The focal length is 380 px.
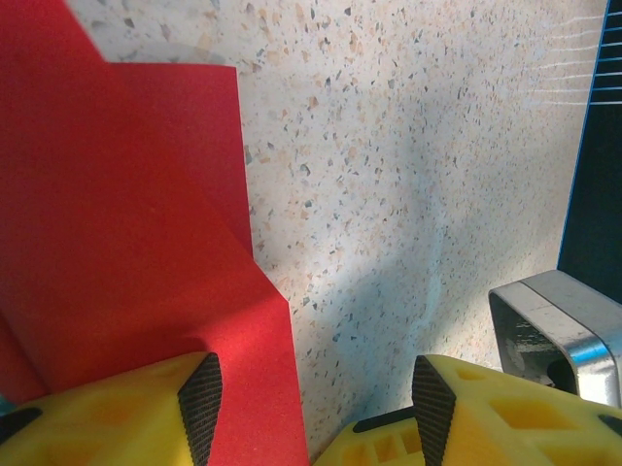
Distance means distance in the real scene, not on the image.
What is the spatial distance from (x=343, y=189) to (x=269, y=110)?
0.04 m

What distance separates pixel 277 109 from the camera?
100 mm

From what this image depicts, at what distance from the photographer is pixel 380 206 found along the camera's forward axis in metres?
0.15

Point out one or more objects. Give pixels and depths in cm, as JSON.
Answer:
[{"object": "speckled worktop", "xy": [409, 194], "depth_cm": 16.2}]

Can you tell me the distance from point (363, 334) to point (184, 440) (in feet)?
0.32

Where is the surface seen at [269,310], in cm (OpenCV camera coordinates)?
(-1.2, 2.2, 10.8)

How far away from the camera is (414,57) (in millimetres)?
145

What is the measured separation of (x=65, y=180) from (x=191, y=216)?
0.99 inches

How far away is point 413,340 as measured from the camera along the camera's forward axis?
0.20 meters

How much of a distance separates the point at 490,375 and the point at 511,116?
0.23 m

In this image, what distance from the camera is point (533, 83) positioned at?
0.893 ft

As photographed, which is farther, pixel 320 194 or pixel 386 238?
pixel 386 238

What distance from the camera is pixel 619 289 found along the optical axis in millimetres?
514

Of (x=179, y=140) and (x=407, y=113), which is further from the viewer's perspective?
(x=407, y=113)

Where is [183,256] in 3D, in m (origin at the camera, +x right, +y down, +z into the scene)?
(-0.028, 0.005, 0.082)

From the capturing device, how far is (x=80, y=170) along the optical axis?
67 millimetres

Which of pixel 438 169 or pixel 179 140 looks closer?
pixel 179 140

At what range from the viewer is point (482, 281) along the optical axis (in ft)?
0.87
